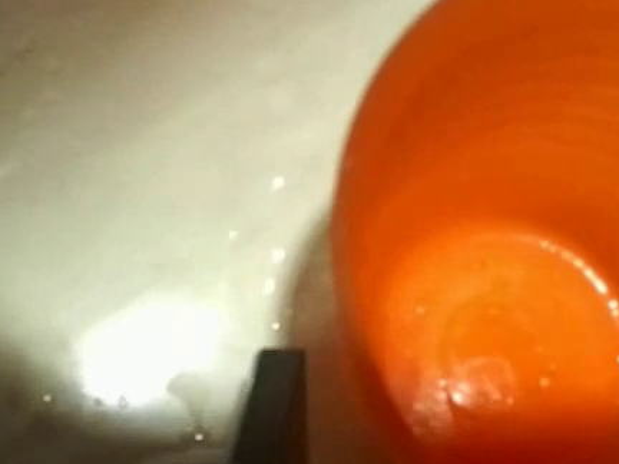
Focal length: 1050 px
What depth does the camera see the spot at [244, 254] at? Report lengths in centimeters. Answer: It's about 19.1 centimeters away.
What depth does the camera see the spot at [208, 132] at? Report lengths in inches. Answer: Roughly 7.8 inches.
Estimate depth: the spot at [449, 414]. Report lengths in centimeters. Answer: 18.2 centimeters.
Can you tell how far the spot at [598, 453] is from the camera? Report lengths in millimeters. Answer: Roughly 182 millimeters from the viewpoint.
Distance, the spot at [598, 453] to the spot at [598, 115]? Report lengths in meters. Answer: Approximately 0.062 meters.
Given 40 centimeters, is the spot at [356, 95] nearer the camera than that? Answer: yes
